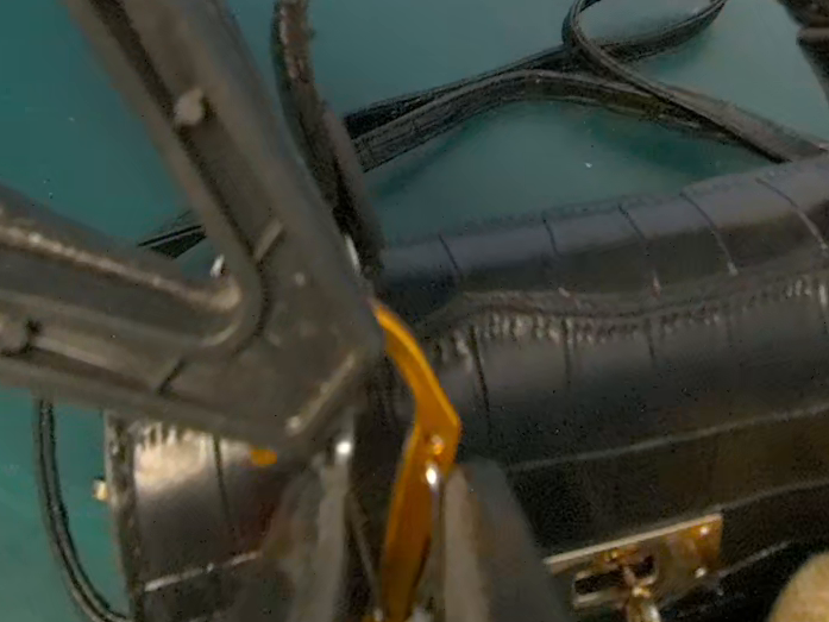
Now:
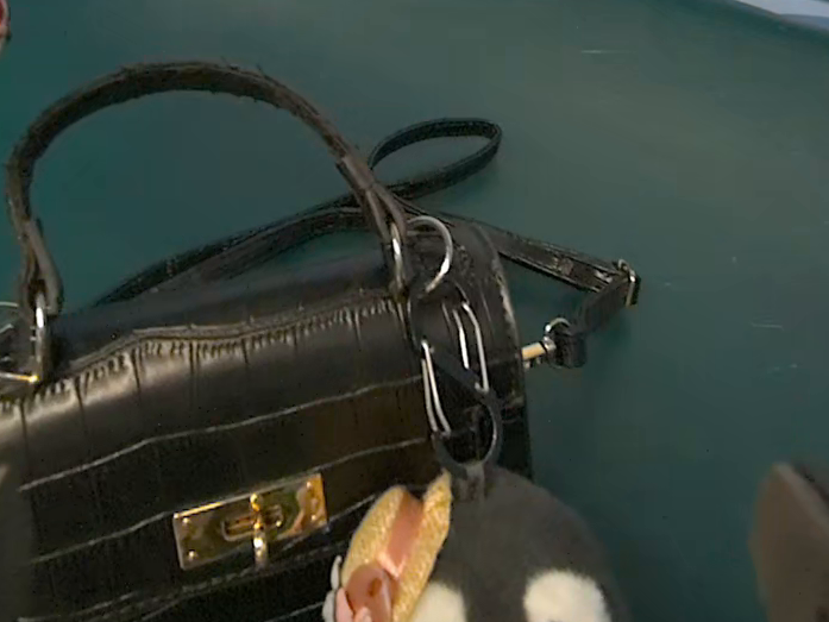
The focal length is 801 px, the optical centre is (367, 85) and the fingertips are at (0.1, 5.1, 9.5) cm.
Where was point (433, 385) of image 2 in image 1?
out of view
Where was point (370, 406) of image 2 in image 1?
[822, 426]
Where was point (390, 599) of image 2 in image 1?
out of view
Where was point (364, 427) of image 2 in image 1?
[798, 453]
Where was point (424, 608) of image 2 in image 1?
out of view
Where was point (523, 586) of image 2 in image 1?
out of view
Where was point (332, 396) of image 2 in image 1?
[775, 413]
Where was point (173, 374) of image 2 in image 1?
[536, 370]
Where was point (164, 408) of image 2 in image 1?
[522, 422]
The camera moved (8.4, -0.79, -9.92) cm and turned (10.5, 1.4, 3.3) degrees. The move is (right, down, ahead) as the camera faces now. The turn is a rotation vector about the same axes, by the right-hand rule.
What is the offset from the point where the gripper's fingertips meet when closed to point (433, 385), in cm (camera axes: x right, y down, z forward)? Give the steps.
Match in image 1: out of view, so can't triangulate
Estimated depth ≈ 23.2 cm
Right of the camera ≈ 1.9 cm
Down from the camera ≈ 8.1 cm
From the fingertips = (right, down, depth) − fingertips = (1.9, 8.1, 23.2) − (0.1, 5.1, 9.5) = (1.8, 3.0, 13.7) cm
Between the fingers? no
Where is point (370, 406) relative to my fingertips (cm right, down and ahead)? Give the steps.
Match in image 1: (822, 426)
Lens distortion: small
With the camera's turn undone = (822, 426) rotated by (-10.5, -1.4, -3.3) degrees = (865, 579)
Disparity in x = 865 − 370 = 495 px
Pixels from centre = 865 − 367 = 498 px
Depth = (focal length × move right − pixels from centre × move ahead) ÷ disparity = (801 × 8.4 − 498 × (-9.92)) ÷ 495 = (6728.4 − (-4940.16)) ÷ 495 = 11668.56 ÷ 495 = 23.6 cm
Right of the camera ≈ 0.1 cm
Down from the camera ≈ 8.8 cm
From the fingertips = (right, down, depth) − fingertips = (0.1, 8.8, 23.6) − (0.1, 5.1, 9.5) = (0.0, 3.7, 14.1) cm
Between the fingers? no
